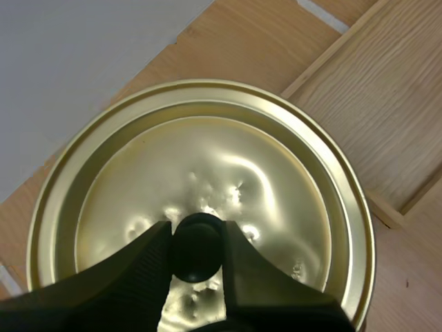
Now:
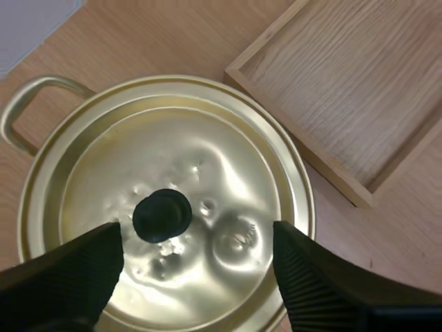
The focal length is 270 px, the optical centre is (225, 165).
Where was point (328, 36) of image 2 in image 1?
[358, 75]
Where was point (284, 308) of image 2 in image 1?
hidden
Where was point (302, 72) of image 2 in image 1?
[335, 107]
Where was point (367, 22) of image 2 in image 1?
[395, 62]
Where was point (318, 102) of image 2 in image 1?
[351, 133]
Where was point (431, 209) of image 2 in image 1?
out of view
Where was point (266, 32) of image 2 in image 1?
[302, 76]
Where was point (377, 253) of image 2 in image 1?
[413, 274]
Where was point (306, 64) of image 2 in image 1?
[339, 100]
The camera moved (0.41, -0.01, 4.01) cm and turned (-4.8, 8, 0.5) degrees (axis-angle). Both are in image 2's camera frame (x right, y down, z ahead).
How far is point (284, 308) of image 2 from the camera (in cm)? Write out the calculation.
In image 1: hidden, so can't triangulate
Estimated depth ≈ 14.4 cm
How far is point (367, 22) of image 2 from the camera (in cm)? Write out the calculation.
In image 1: (395, 62)
Lens distortion: small
Corrected for the turn = (395, 62) rotated by (4.8, -8, -0.5) degrees = (350, 43)
Shift in y = 43 - 22 = 21 px
Pixels from centre = 43 - 165 = -122 px
Depth = (focal length × move down - pixels from centre × move ahead) / shift = (270 × (-0.01) - (-122) × 4.01) / 21 = (-2.7 - (-489.22)) / 21 = 486.52 / 21 = 23.2 cm
